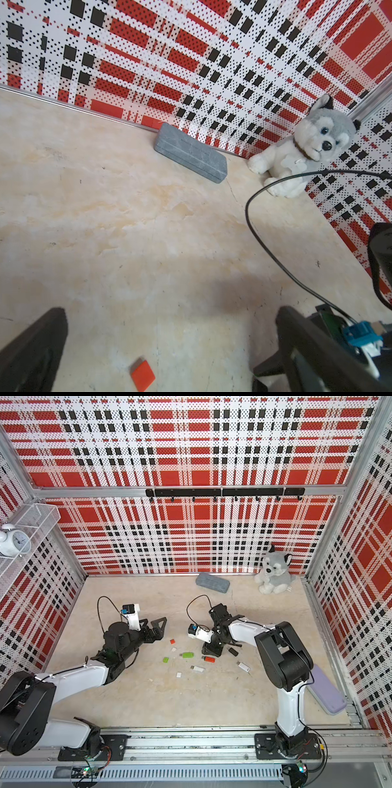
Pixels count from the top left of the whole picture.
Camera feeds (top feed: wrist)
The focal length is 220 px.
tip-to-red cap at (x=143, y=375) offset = Left by 2.5 cm / down by 14.3 cm / forward by 4.8 cm.
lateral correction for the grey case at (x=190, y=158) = Right.
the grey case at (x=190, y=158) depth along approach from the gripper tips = 36.1 cm.
